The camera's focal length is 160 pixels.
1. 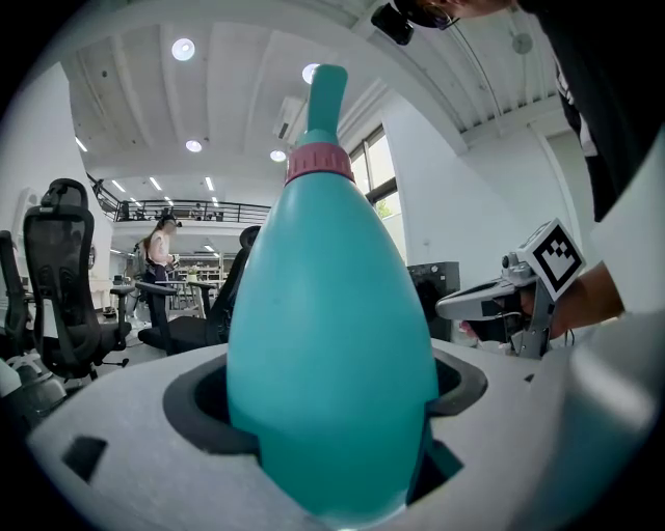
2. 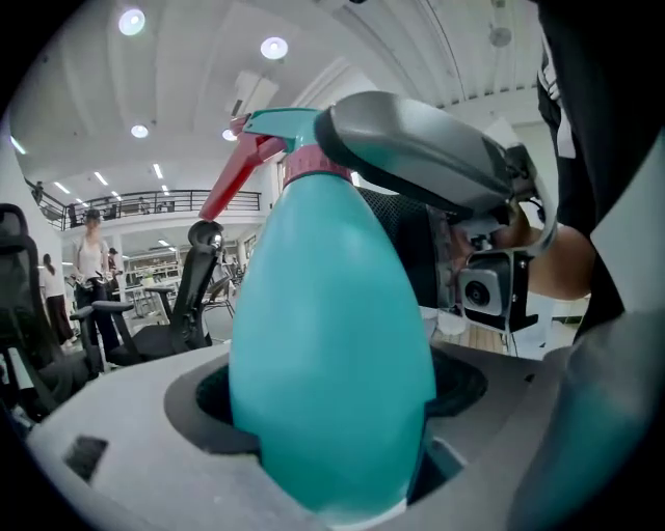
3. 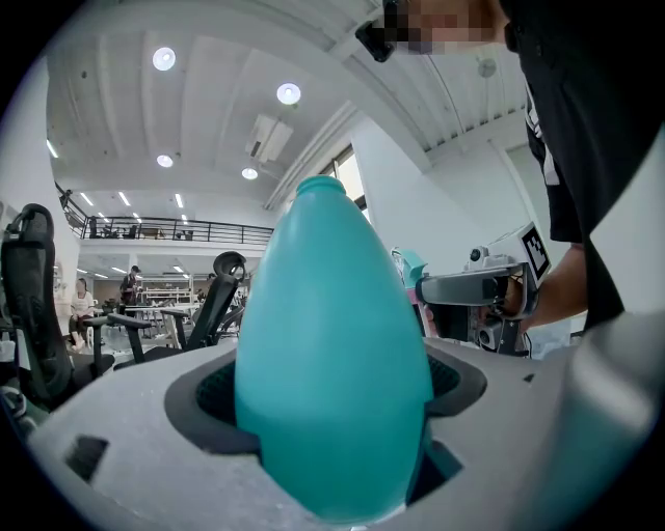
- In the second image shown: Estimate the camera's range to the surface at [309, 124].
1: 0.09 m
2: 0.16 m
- 1
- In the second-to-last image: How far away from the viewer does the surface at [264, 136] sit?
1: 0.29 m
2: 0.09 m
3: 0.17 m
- 2
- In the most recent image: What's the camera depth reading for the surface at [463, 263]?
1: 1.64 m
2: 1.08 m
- 2
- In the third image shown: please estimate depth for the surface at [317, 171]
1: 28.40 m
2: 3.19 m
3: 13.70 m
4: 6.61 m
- 2
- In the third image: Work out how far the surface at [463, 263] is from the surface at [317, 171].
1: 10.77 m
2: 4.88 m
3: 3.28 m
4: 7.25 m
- 3
